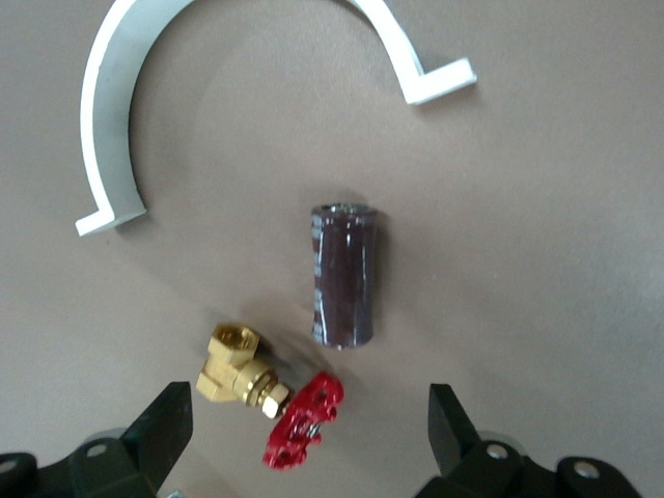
| end effector tip to the dark brown electrolytic capacitor at pixel (342, 227) distance | 2.9 inches |
| the red valve at pixel (312, 407) distance from lens | 7.1 inches |
| offset from gripper axis to the red valve at pixel (312, 407) | right 0.0 inches, then down 0.3 inches |
